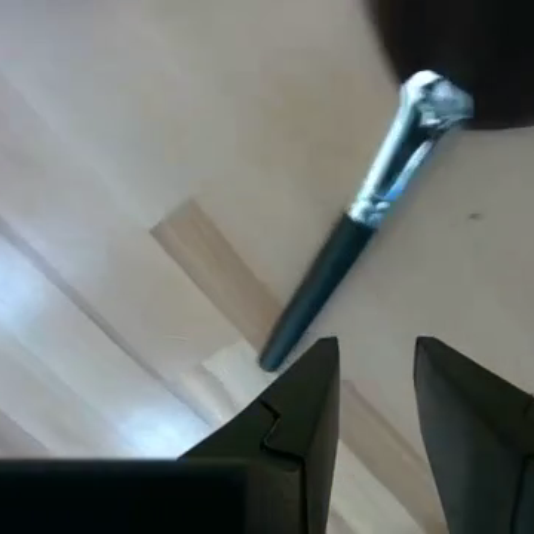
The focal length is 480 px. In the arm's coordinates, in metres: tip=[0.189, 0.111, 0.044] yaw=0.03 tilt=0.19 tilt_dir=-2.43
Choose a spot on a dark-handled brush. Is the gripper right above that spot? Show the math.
Dark-handled brush: pixel (346, 244)
Where the gripper would land: (392, 241)
Gap right in the image ~ -0.016 m
Gap up in the image ~ 0.000 m
Image right, in the arm's axes = (cos(yaw), sin(yaw)) = (cos(0.03), sin(0.03)) = (1.000, 0.030)
Image up, in the arm's axes = (-sin(yaw), cos(yaw)) = (-0.030, 1.000)
Move = gap right * image right + gap up * image up = -0.016 * (1.000, 0.030) + 0.000 * (-0.030, 1.000) = (-0.016, 0.000) m
Target = tip + move = (0.189, 0.111) + (-0.016, 0.000) = (0.173, 0.111) m
Distance to move = sqrt((-0.016)**2 + 0.000**2) = 0.016 m
Lined up (within 0.02 m)? 0.016 < 0.02, so yes
